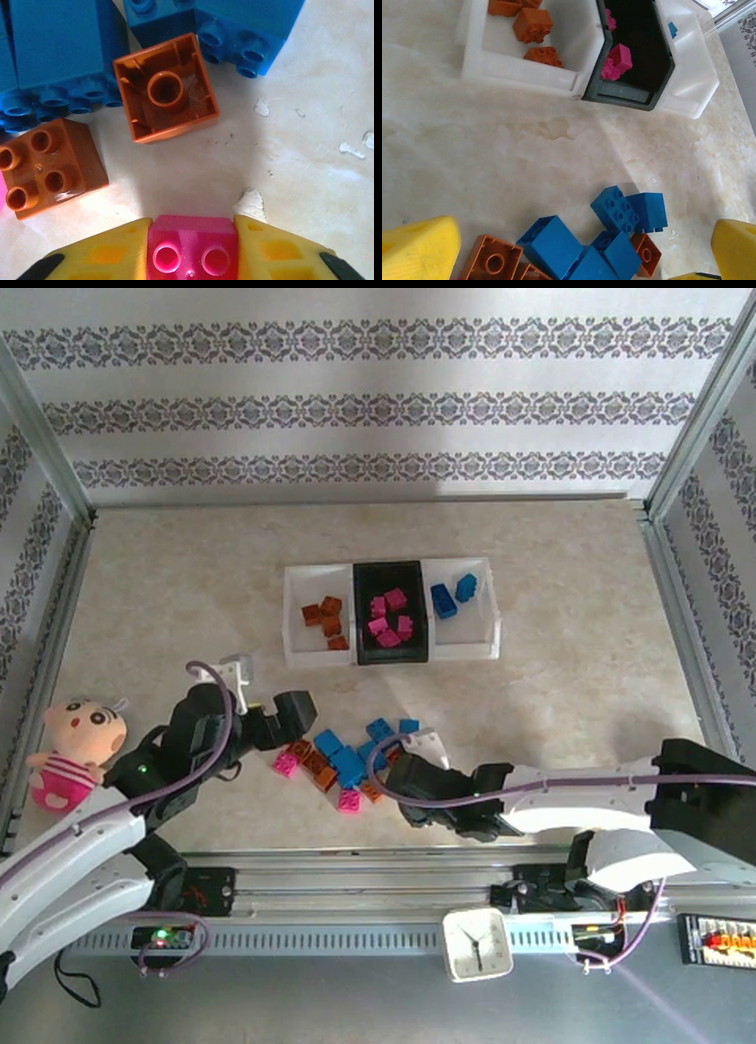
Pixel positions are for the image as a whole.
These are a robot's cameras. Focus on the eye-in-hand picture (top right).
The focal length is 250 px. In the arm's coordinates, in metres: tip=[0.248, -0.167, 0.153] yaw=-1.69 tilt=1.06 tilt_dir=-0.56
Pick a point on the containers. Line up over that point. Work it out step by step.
Containers: at (511, 78)
Spot straight below the gripper: (481, 243)
Offset right in the picture ≈ -0.005 m (measured parallel to the ground, though from here the point appears right of the landing spot)
Offset up in the picture ≈ 0.134 m
Picture right, in the arm's axes = (cos(yaw), sin(yaw)) = (cos(-1.69), sin(-1.69)) = (-0.119, -0.993)
Picture up, in the arm's axes = (-sin(yaw), cos(yaw)) = (0.993, -0.119)
Move = offset right × picture right + offset up × picture up = -0.005 × (-0.119, -0.993) + 0.134 × (0.993, -0.119) = (0.134, -0.011) m
Goal = tip + move = (0.248, -0.167) + (0.134, -0.011) = (0.382, -0.178) m
Length of the move = √(0.134² + (-0.011)²) = 0.134 m
Lined up to begin with (within 0.02 m)? 0.134 ≥ 0.02, so no
